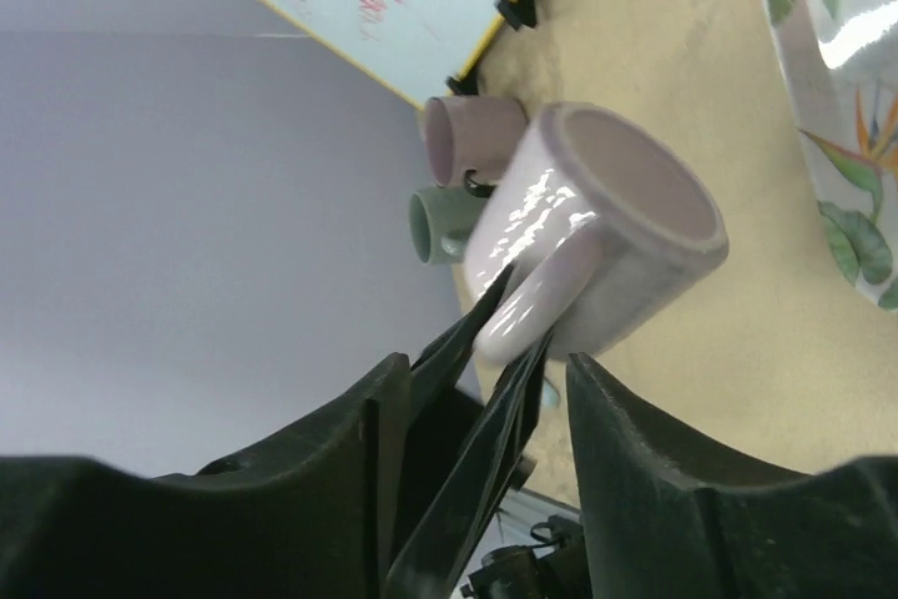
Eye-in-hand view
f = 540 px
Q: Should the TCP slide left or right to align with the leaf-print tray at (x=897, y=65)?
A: right
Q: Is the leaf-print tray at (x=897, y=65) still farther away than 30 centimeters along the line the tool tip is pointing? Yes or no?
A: no
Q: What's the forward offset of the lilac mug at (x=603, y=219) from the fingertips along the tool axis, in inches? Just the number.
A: 2.6
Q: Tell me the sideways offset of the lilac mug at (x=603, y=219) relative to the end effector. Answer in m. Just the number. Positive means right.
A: 0.041
